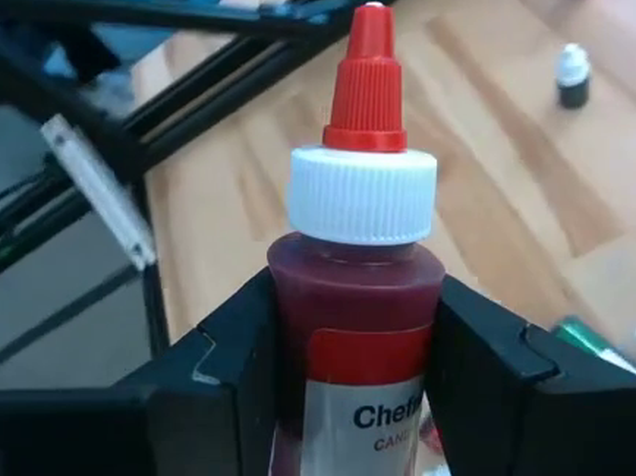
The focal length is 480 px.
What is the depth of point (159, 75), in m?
0.564
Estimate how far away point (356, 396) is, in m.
0.083
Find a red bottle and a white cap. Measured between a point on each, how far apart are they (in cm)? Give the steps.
Red bottle: pixel (358, 277), depth ~ 8.2 cm
White cap: pixel (361, 192), depth ~ 7.9 cm
Offset in the image plane ~ 1.4 cm
Depth offset = 8.2 - 7.9 = 0.3 cm
Total distance = sqrt(offset in the image plane**2 + depth offset**2) = sqrt(1.4**2 + 0.3**2) = 1.4 cm
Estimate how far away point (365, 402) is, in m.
0.084
